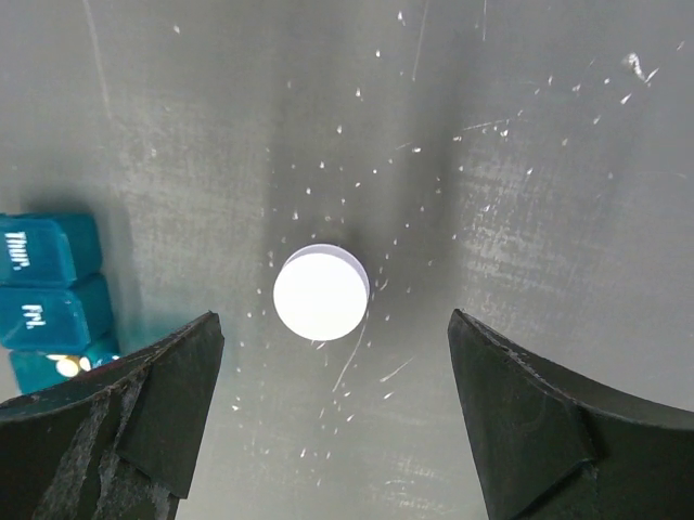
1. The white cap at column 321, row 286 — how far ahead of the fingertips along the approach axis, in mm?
approximately 25 mm
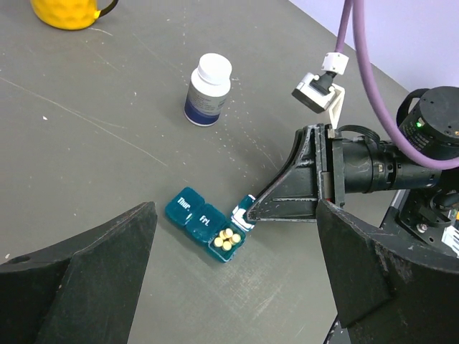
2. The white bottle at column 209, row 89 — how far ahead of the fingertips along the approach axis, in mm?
approximately 211 mm
